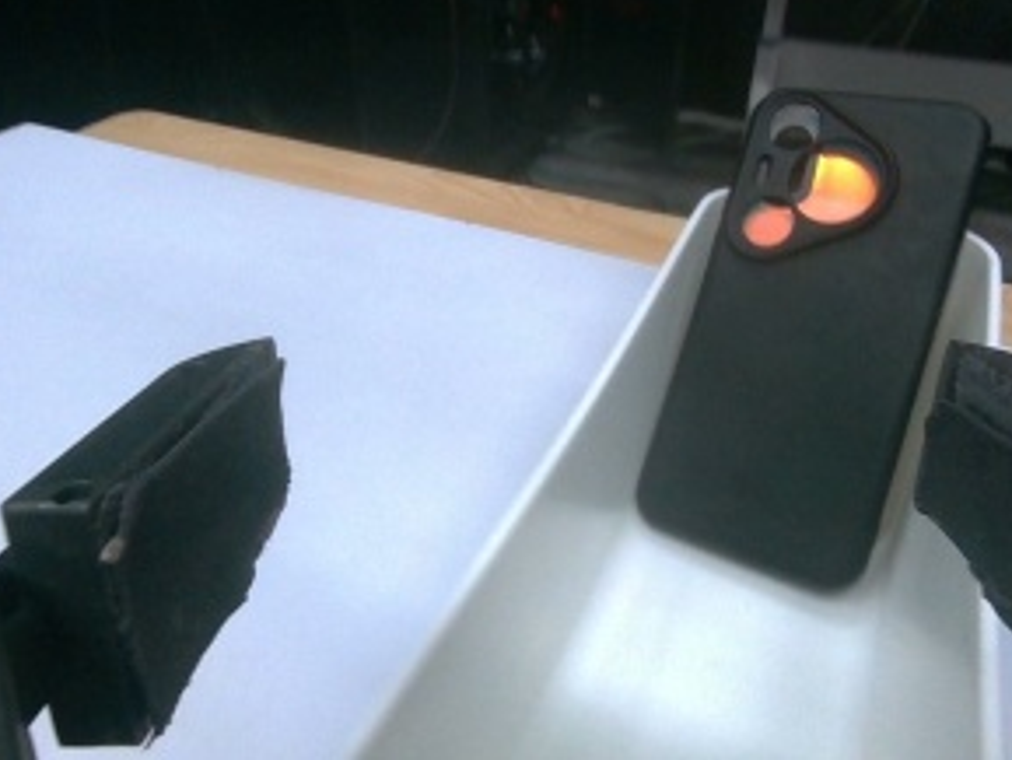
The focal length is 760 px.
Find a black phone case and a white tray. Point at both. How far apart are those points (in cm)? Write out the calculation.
Black phone case: pixel (768, 464), depth: about 25.2 cm
White tray: pixel (621, 649), depth: about 23.8 cm
Gap across the image: about 7.5 cm
Depth gap = 25.2 - 23.8 = 1.4 cm
Total distance = sqrt(gap across the image^2 + depth gap^2) = sqrt(7.5^2 + 1.4^2) = 7.6 cm
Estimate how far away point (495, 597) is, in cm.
16.4
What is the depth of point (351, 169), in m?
0.56
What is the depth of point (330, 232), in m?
0.45
